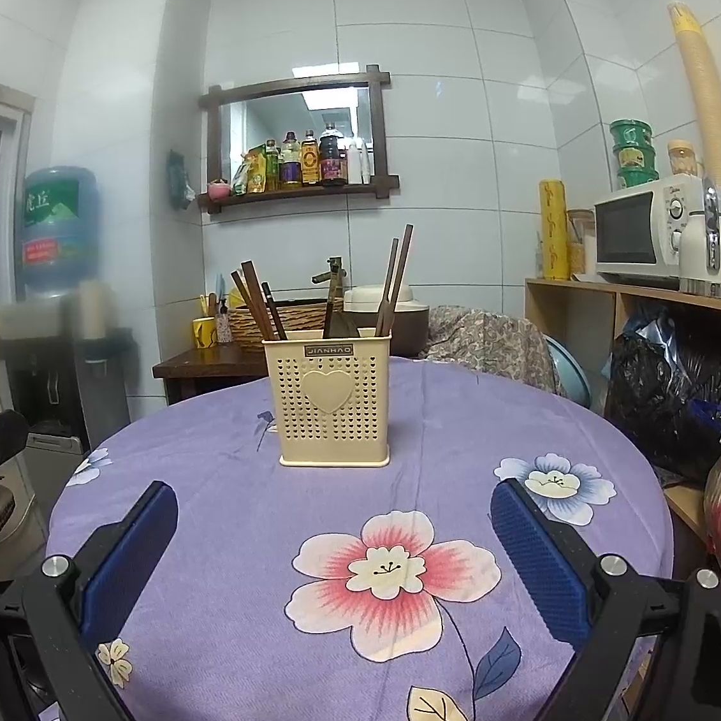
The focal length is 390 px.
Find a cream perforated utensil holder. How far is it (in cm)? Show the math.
Position in the image: (331, 387)
Endpoints: (273, 397), (387, 397)
Size in the image = 387 - 273 = 114 px
Actual size ≈ 12.8 cm
Distance = focal length * actual size / size in the image = 390 * 12.8 / 114 = 43.8 cm
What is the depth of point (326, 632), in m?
0.220
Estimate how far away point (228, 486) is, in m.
0.416
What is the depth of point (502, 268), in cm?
137.6
